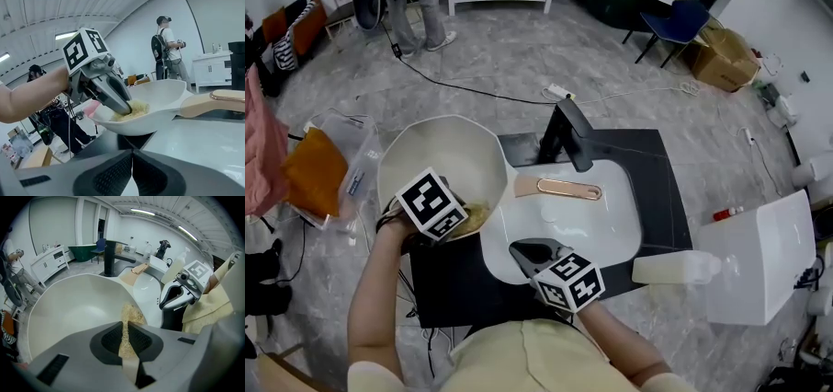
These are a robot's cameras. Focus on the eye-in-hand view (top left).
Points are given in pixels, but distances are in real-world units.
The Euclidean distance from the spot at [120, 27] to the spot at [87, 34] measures 3.90 m.
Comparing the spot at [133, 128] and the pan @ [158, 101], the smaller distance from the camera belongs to the spot at [133, 128].
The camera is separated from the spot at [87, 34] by 0.15 m.
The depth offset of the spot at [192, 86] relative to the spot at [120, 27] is -0.94 m.
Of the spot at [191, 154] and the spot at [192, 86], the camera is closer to the spot at [191, 154].
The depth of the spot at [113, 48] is 3.82 m.
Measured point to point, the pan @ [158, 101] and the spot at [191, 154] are 0.26 m apart.
